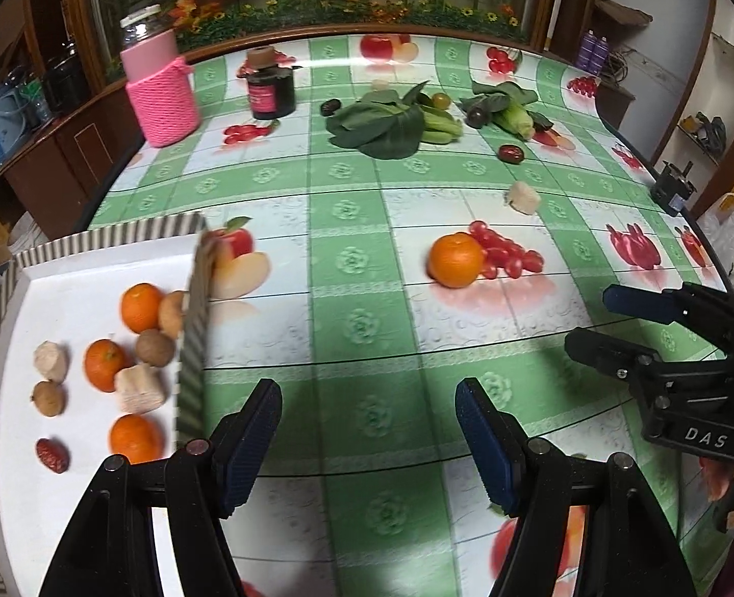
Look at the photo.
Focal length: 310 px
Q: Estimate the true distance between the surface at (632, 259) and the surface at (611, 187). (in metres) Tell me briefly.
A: Straight line: 0.129 metres.
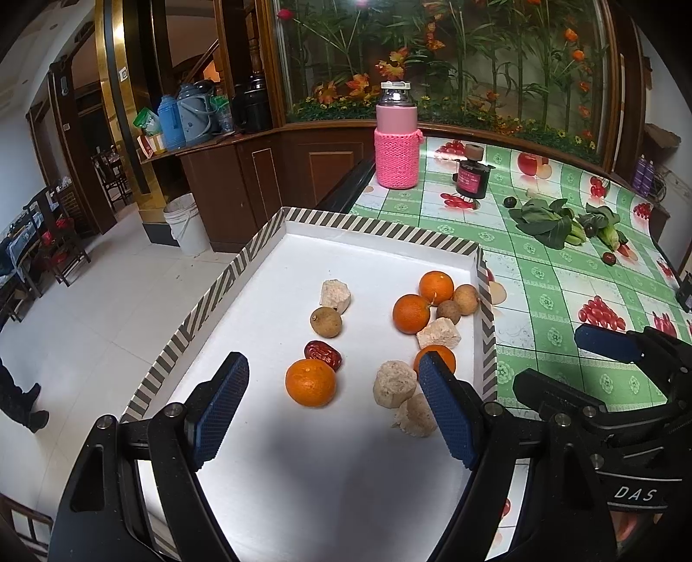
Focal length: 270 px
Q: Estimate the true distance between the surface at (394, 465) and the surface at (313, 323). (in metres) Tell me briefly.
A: Straight line: 0.119 metres.
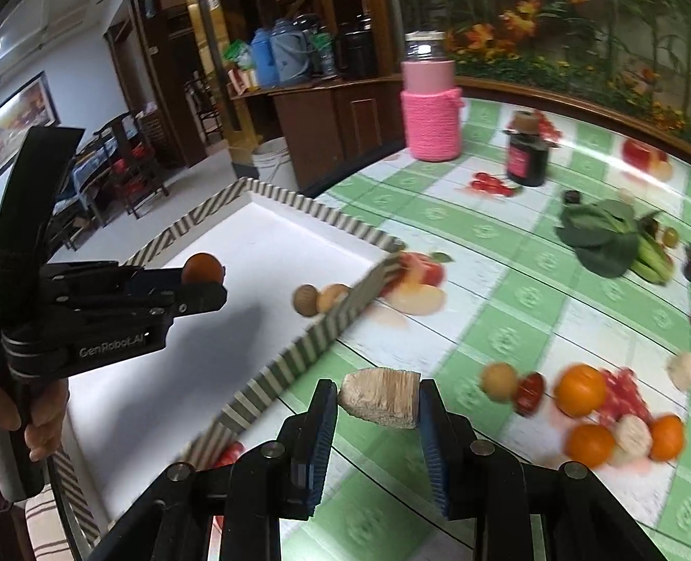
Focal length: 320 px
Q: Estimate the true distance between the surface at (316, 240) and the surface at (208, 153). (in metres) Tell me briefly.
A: Straight line: 3.871 metres.
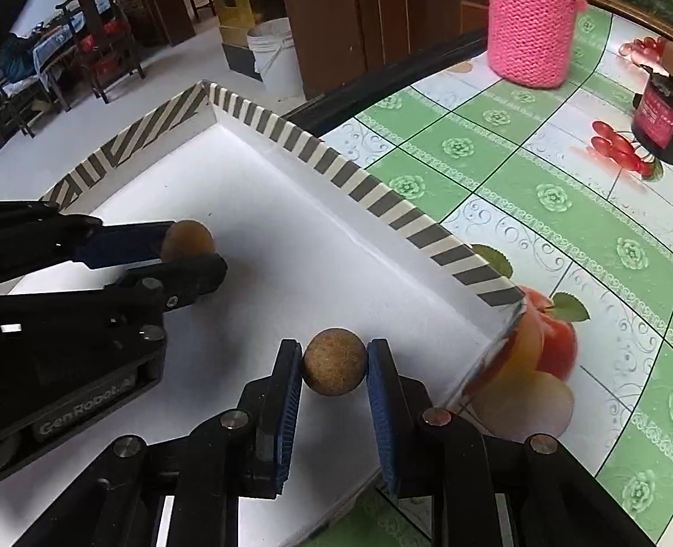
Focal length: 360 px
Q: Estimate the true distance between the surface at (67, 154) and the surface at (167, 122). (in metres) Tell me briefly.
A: Straight line: 2.500 metres.
